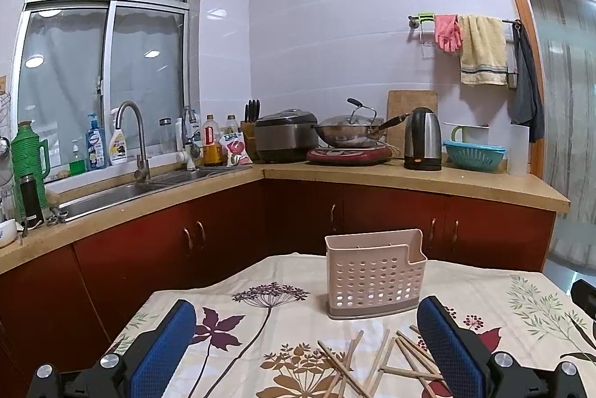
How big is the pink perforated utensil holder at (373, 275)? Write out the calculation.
True size ≈ 15.9 cm
Edges: (372, 233), (379, 316)
Size in the image = √((379 - 372)² + (316 - 233)²) = 83 px
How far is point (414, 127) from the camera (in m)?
0.863
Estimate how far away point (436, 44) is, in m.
1.016
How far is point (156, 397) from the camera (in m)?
0.069
